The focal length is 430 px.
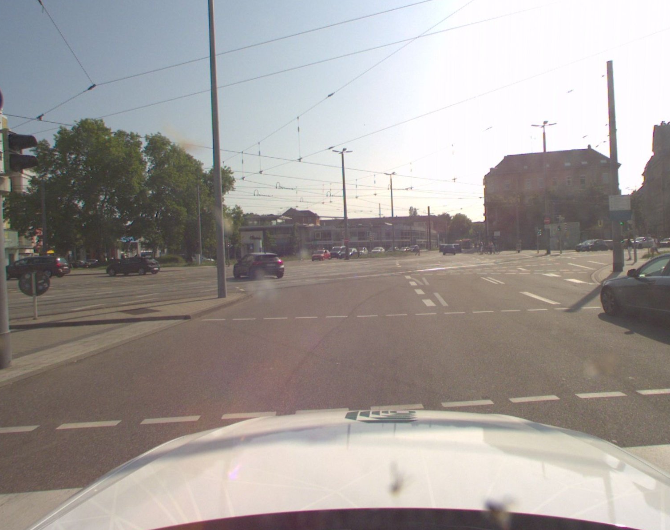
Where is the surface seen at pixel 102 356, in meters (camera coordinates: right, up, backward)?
(-3.39, -1.32, -6.83)

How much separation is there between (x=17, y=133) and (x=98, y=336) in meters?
3.70

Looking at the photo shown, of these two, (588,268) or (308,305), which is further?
(588,268)

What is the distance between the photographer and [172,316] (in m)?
10.1

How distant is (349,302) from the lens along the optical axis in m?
12.5

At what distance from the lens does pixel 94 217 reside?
58.9m

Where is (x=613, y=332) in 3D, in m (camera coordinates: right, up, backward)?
(4.87, -1.16, -7.09)

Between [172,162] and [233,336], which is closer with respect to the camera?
[233,336]

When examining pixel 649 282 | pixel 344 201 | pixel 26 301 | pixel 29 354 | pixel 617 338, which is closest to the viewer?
pixel 617 338

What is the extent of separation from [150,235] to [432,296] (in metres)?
49.2

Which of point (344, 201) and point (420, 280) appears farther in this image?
point (344, 201)

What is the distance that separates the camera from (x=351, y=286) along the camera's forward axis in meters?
17.4

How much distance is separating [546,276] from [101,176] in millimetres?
54039

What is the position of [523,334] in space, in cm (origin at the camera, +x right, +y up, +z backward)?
(328, -119, -721)

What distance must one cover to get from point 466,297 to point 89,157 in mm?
55846

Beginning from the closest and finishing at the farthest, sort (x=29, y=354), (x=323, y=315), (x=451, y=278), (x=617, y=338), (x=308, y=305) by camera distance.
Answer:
(x=617, y=338)
(x=29, y=354)
(x=323, y=315)
(x=308, y=305)
(x=451, y=278)

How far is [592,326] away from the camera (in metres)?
7.77

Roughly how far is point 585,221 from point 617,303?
2970 inches

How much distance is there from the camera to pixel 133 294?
58.1ft

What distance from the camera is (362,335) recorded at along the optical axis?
25.3ft

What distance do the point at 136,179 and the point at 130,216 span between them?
233 inches

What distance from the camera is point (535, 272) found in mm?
21050

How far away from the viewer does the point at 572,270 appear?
21944mm
